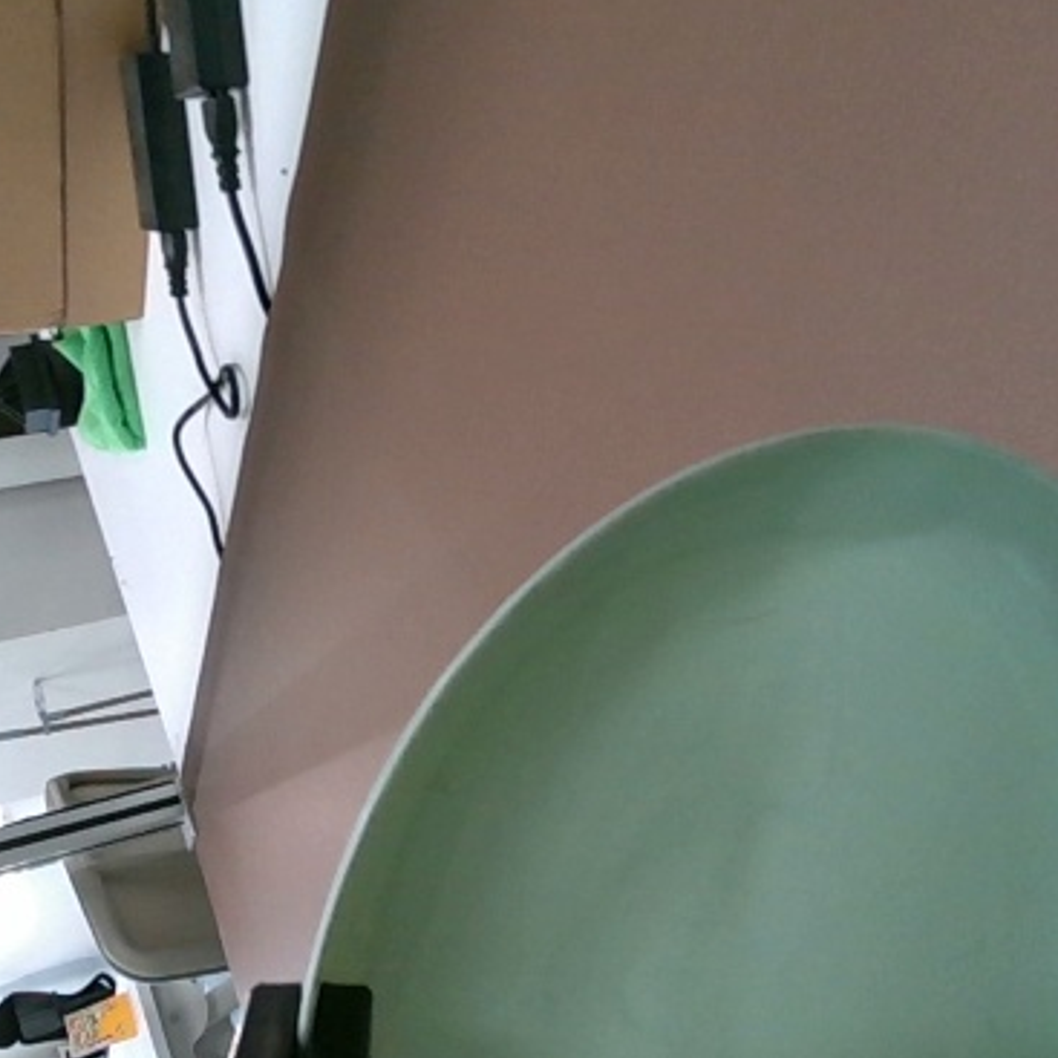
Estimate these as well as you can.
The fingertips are 17 centimetres off the work surface.
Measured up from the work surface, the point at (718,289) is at 0 centimetres.
